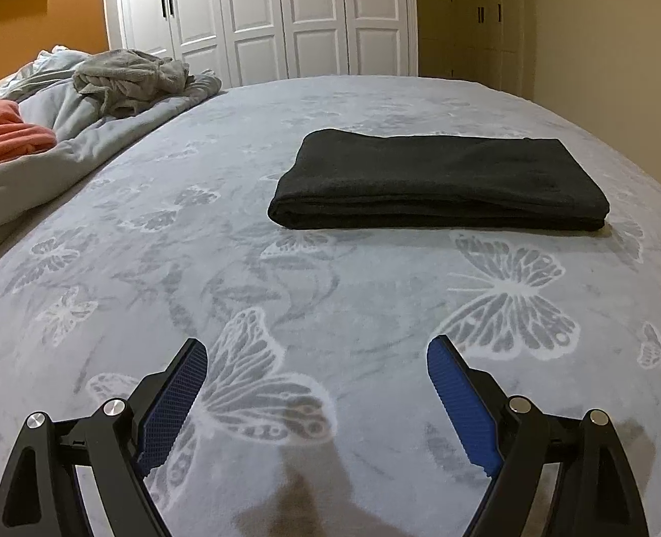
1. Of the grey garment at 130,82 and the grey butterfly-print bed cover at 266,304, which lies nearer to the camera?
The grey butterfly-print bed cover.
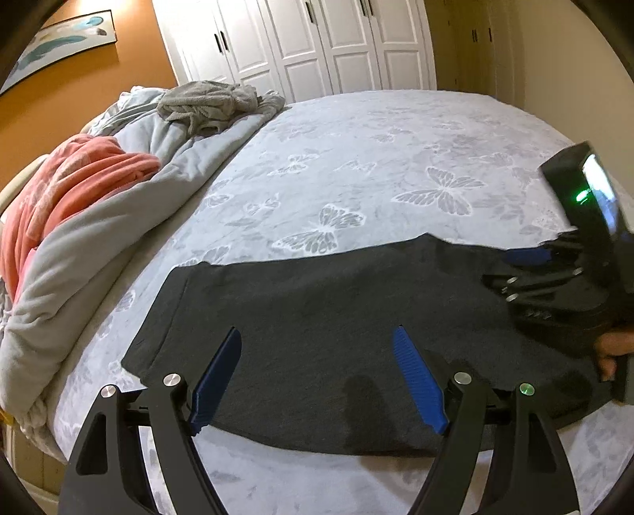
2. Of the grey garment at 206,103 and the spot at pixel 446,333, which lies nearer to the camera?
The spot at pixel 446,333.
